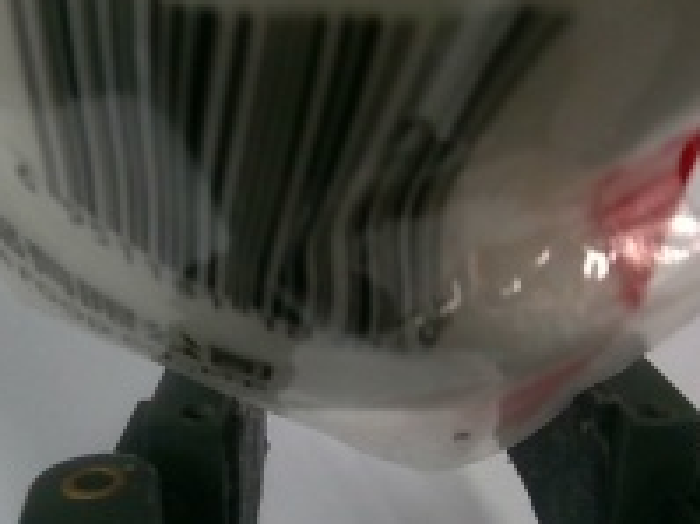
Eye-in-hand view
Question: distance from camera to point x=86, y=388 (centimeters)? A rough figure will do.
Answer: 16 cm

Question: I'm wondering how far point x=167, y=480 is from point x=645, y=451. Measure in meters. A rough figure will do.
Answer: 0.05 m

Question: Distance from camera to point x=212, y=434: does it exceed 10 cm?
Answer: nope

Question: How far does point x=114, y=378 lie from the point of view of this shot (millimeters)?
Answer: 157 mm

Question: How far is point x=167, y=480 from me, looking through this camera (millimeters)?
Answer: 72 mm

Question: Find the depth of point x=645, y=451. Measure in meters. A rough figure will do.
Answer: 0.07 m

